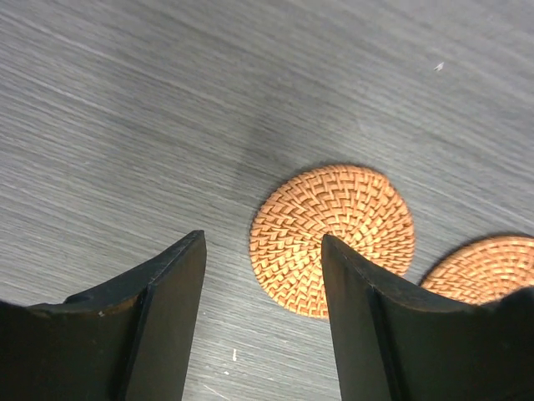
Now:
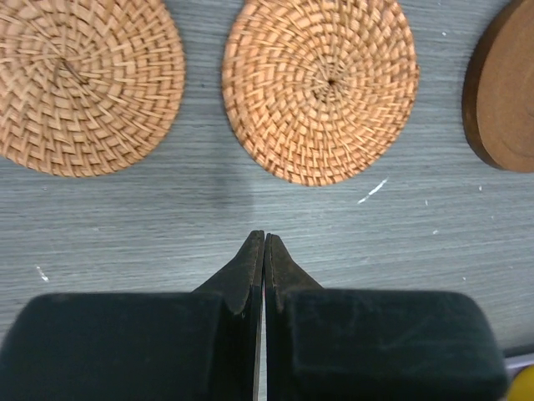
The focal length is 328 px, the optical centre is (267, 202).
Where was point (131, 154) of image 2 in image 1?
hidden
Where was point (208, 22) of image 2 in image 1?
[432, 248]
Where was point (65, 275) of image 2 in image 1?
[248, 360]
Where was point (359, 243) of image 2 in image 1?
out of view
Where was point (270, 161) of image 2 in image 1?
hidden
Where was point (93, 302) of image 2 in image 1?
on the gripper
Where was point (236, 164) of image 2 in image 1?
hidden
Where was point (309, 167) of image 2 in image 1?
hidden
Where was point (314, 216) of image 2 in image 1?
hidden
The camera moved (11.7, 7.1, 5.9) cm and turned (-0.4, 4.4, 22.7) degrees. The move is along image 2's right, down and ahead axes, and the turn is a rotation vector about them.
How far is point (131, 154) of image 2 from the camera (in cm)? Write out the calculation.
In image 1: hidden, so can't triangulate
Depth: about 15.3 cm
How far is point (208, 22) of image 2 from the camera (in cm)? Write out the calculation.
In image 1: (432, 248)
Lens distortion: small
With the camera's turn undone = (432, 248) rotated by (0.4, -4.4, -22.7) degrees = (406, 184)
Parallax in x = 406 - 208 = 198 px
Pixels from centre = 406 - 267 = 139 px
Depth = (focal length * move right - pixels from centre * move ahead) / parallax = (328 * 11.7 - 139 * 5.9) / 198 = (3837.6 - 820.1) / 198 = 3017.5 / 198 = 15.2 cm
